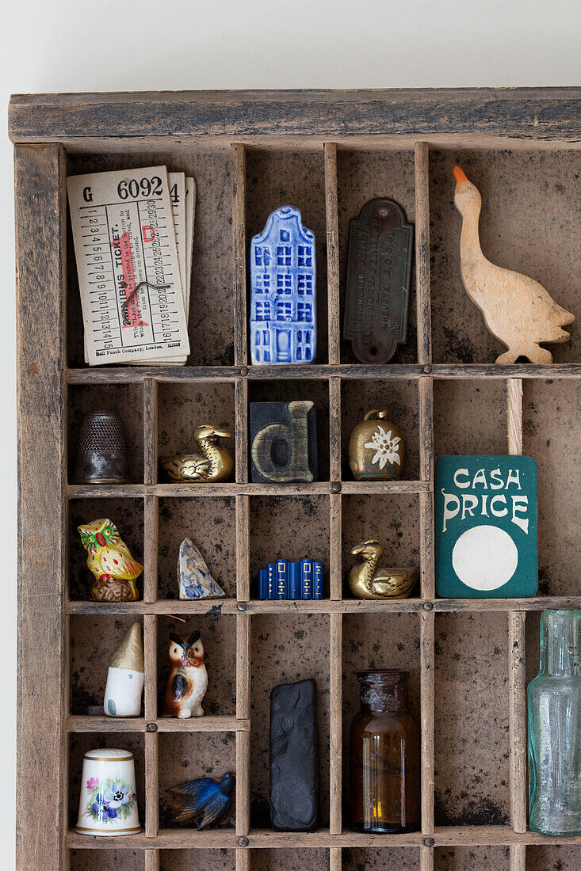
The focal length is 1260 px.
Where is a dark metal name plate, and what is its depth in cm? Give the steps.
Pixel: (378, 281)
Edge pixels: (372, 362), (383, 199)
Size in the image = √((383 − 372)² + (362 − 199)²) = 163 px
Physical size ≈ 5.3 cm
Depth = focal length × physical size / size in the image = 1260 × 5.3 / 163 = 41.0 cm
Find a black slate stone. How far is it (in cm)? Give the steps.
Pixel: (293, 757)
Edge pixels: (293, 830), (295, 684)
Size in the image = √((295 − 293)² + (830 − 684)²) = 146 px
Physical size ≈ 4.6 cm
Depth = focal length × physical size / size in the image = 1260 × 4.6 / 146 = 39.7 cm
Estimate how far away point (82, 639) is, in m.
0.407
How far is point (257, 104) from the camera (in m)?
0.394
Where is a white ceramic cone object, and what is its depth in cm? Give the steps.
Pixel: (126, 677)
Edge pixels: (120, 716), (135, 623)
Size in the image = √((135 − 120)² + (716 − 623)²) = 94 px
Physical size ≈ 3.0 cm
Depth = focal length × physical size / size in the image = 1260 × 3.0 / 94 = 40.2 cm
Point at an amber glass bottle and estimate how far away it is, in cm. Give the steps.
Pixel: (384, 756)
Edge pixels: (383, 671), (384, 831)
Size in the image = √((384 − 383)² + (831 − 671)²) = 160 px
Physical size ≈ 5.0 cm
Depth = focal length × physical size / size in the image = 1260 × 5.0 / 160 = 39.4 cm
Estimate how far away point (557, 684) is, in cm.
39.0
